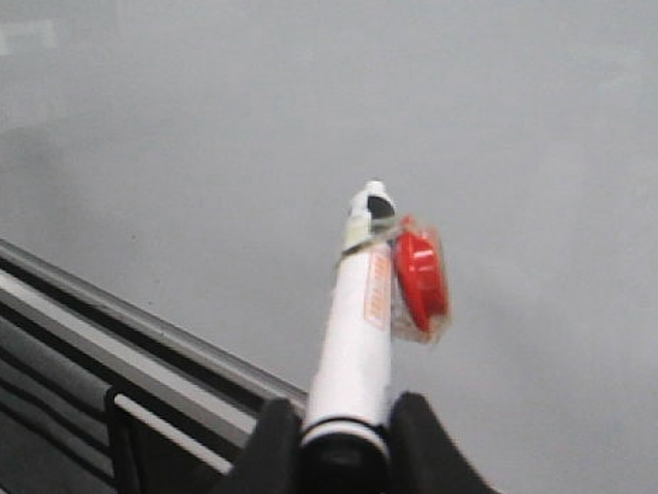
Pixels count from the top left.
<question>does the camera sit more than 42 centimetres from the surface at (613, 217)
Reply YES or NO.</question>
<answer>NO</answer>
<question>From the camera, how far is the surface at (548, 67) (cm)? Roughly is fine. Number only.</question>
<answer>26</answer>
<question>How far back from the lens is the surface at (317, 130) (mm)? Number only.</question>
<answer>350</answer>
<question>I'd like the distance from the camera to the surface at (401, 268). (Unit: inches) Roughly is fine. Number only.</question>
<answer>6</answer>
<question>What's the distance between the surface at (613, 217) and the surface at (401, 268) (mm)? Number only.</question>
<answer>141</answer>
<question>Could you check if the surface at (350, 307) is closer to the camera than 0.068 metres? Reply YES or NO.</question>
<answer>NO</answer>
